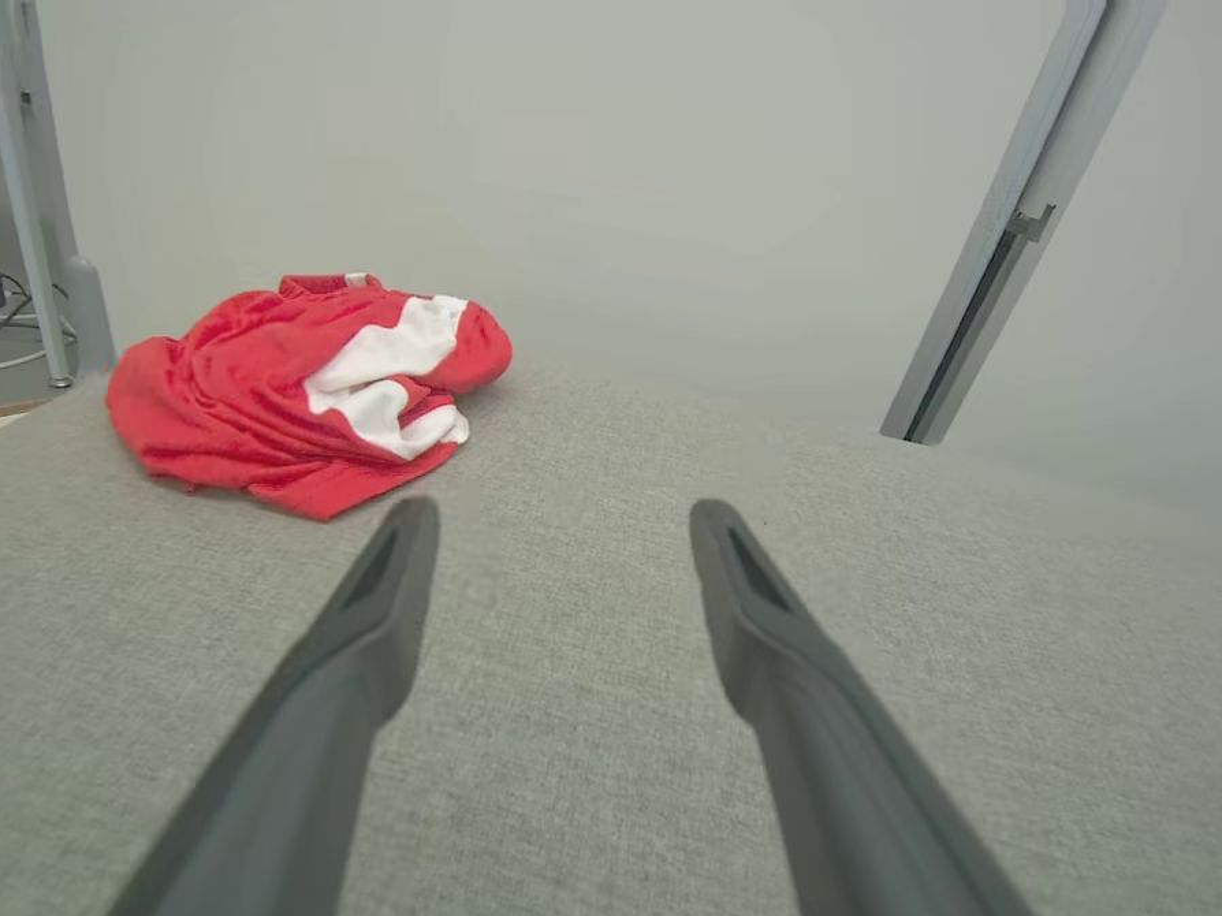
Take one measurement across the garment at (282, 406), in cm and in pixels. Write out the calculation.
Real size ≈ 19.3 cm
Edge pixels: (148, 471), (485, 310)
Size in pixels = √((485 - 148)² + (471 - 310)²) = 373 px
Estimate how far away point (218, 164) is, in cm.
72.8
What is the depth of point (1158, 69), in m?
0.545
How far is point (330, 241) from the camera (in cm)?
74.9
